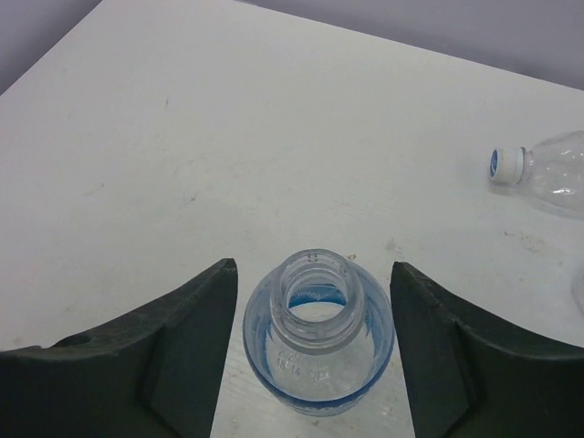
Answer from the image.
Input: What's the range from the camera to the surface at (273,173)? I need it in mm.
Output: 391 millimeters
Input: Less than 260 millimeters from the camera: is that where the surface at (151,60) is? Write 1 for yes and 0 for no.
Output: 0
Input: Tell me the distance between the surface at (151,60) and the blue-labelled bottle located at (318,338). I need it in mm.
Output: 451 millimeters
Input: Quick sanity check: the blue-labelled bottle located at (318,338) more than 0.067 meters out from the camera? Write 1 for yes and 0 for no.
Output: 1
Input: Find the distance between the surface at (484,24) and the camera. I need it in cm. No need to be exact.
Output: 41 centimeters
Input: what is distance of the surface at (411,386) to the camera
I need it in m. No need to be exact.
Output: 0.11 meters
